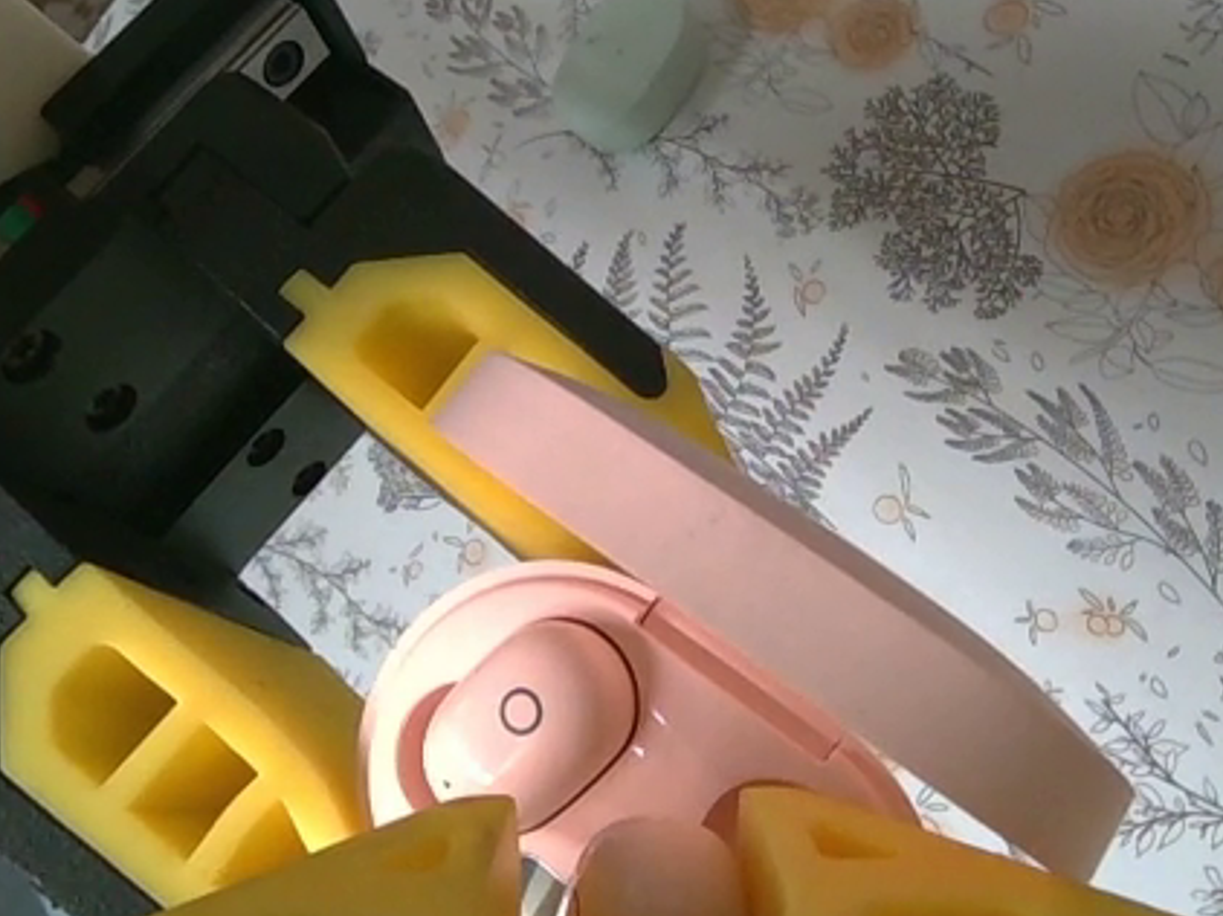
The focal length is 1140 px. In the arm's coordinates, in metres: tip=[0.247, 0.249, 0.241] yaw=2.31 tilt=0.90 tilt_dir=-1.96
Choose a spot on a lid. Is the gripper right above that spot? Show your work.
Lid: at (812, 604)
Going straight down, the gripper lands at: (631, 844)
Gap right in the picture ≈ 0.020 m
Gap up in the picture ≈ 0.017 m
Picture right, in the arm's axes = (cos(yaw), sin(yaw)) = (cos(2.31), sin(2.31)) = (-0.674, 0.739)
Picture up, in the arm's axes = (-sin(yaw), cos(yaw)) = (-0.739, -0.674)
Move = gap right * picture right + gap up * picture up = 0.020 * (-0.674, 0.739) + 0.017 * (-0.739, -0.674) = (-0.026, 0.003) m
Target = tip + move = (0.247, 0.249) + (-0.026, 0.003) = (0.221, 0.252) m
Distance to move = sqrt((-0.026)^2 + 0.003^2) = 0.026 m
Lined up (within 0.02 m)? 0.026 >= 0.02, so no
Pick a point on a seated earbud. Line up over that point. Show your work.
Seated earbud: at (514, 720)
Going straight down, the gripper lands at: (631, 844)
Gap right in the picture ≈ -0.010 m
Gap up in the picture ≈ 0.011 m
Picture right, in the arm's axes = (cos(yaw), sin(yaw)) = (cos(2.31), sin(2.31)) = (-0.674, 0.739)
Picture up, in the arm's axes = (-sin(yaw), cos(yaw)) = (-0.739, -0.674)
Move = gap right * picture right + gap up * picture up = -0.010 * (-0.674, 0.739) + 0.011 * (-0.739, -0.674) = (-0.001, -0.015) m
Target = tip + move = (0.247, 0.249) + (-0.001, -0.015) = (0.246, 0.234) m
Distance to move = sqrt((-0.001)^2 + (-0.015)^2) = 0.015 m
Lined up to begin with (within 0.02 m)? 0.015 < 0.02, so yes
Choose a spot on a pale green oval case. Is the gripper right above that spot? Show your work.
Pale green oval case: at (630, 62)
Going straight down, the gripper lands at: (631, 844)
Gap right in the picture ≈ -0.098 m
Gap up in the picture ≈ 0.245 m
Picture right, in the arm's axes = (cos(yaw), sin(yaw)) = (cos(2.31), sin(2.31)) = (-0.674, 0.739)
Picture up, in the arm's axes = (-sin(yaw), cos(yaw)) = (-0.739, -0.674)
Move = gap right * picture right + gap up * picture up = -0.098 * (-0.674, 0.739) + 0.245 * (-0.739, -0.674) = (-0.115, -0.238) m
Target = tip + move = (0.247, 0.249) + (-0.115, -0.238) = (0.132, 0.011) m
Distance to move = sqrt((-0.115)^2 + (-0.238)^2) = 0.264 m
Lined up (within 0.02 m)? 0.264 >= 0.02, so no
